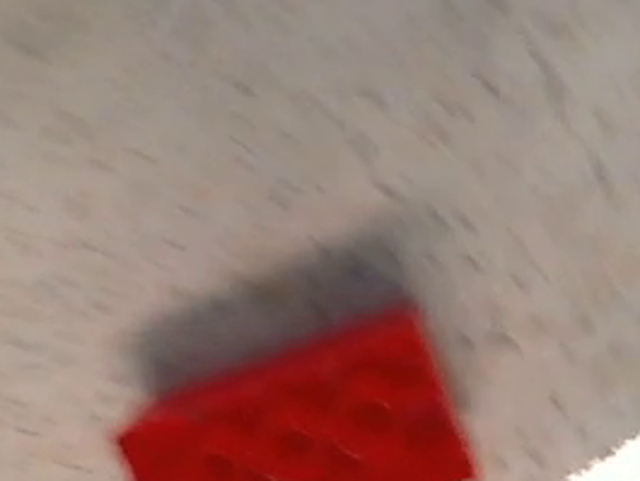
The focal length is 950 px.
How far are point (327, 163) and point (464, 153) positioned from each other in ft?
0.085

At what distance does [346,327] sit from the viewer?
0.197m

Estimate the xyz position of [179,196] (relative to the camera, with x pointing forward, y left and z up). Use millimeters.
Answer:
(196, 29, 9)

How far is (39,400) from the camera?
20.8cm

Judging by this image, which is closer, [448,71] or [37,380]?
[448,71]

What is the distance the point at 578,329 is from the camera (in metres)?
0.193

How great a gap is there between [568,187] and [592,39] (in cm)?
2.6

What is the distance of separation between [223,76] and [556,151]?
64 mm

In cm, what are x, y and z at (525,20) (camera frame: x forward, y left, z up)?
(18.4, -3.6, 3.9)

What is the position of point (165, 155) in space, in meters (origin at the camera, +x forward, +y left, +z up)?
(0.195, 0.032, 0.017)

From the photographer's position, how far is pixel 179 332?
20.1cm

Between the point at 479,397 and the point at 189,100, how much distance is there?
84mm

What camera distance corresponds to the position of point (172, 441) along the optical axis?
0.596ft

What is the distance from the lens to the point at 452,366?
196 mm

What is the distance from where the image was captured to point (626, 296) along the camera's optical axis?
191mm

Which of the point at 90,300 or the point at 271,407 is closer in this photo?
the point at 271,407

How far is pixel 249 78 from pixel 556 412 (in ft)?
0.294

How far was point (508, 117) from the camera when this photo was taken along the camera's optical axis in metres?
0.187

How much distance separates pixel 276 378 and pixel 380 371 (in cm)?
2.0

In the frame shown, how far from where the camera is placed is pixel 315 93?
7.46 inches
